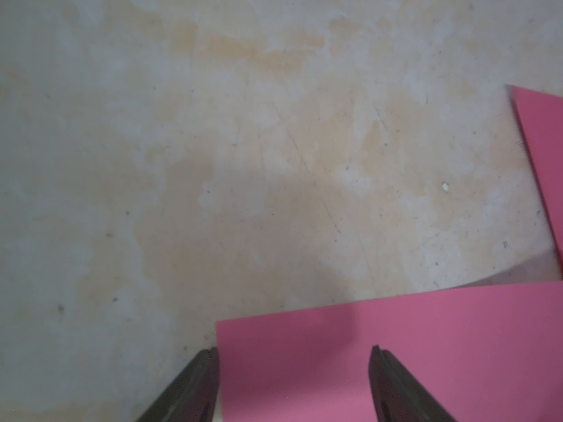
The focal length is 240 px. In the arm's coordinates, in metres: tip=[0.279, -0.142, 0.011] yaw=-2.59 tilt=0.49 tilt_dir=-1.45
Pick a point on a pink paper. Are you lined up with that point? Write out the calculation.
Pink paper: at (510, 352)
Going straight down, the gripper lands at: (284, 350)
Offset right in the image: about 0.118 m
Offset up in the image: about -0.015 m
Image right, in the arm's axes = (cos(yaw), sin(yaw)) = (cos(-2.59), sin(-2.59)) = (-0.852, -0.524)
Image up, in the arm's axes = (-sin(yaw), cos(yaw)) = (0.524, -0.852)
Move = offset right * image right + offset up * image up = 0.118 * (-0.852, -0.524) + (-0.015) * (0.524, -0.852) = (-0.108, -0.049) m
Goal = tip + move = (0.279, -0.142) + (-0.108, -0.049) = (0.171, -0.191) m
Length of the move = sqrt((-0.108)^2 + (-0.049)^2) = 0.119 m
Lined up (within 0.02 m)? 0.119 >= 0.02, so no
